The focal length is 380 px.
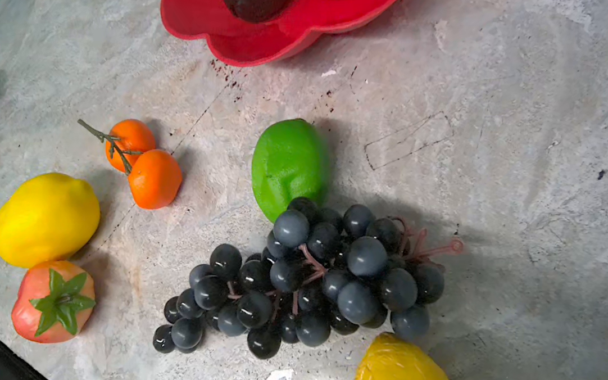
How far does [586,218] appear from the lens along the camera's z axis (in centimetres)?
19.8

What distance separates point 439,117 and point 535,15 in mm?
83

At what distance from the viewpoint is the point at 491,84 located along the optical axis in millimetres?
242

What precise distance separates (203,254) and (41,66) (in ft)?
1.16

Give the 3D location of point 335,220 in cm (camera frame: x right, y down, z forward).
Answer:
(1.8, 1.7, 21.5)

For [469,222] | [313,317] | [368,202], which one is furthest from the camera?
[368,202]

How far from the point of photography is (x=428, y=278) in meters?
0.18

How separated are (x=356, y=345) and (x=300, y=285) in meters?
0.05

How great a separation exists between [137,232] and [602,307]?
0.31 m

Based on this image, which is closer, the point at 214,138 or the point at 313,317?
the point at 313,317

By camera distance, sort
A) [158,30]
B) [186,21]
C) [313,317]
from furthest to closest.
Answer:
[158,30]
[186,21]
[313,317]

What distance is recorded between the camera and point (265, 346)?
0.638ft

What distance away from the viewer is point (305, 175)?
22.2cm

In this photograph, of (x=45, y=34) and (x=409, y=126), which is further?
(x=45, y=34)

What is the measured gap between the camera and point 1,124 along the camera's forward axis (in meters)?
0.46

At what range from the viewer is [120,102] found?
0.38 meters

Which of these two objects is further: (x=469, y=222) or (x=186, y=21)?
(x=186, y=21)

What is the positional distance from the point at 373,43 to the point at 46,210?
27.3 cm

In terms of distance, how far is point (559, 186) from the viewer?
0.21 m

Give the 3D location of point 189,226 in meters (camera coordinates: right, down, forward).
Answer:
(-0.090, 0.028, 0.295)

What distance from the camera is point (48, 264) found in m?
0.28

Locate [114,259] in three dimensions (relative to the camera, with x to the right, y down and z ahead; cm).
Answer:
(-15.9, 5.6, 31.3)

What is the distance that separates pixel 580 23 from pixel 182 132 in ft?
0.95
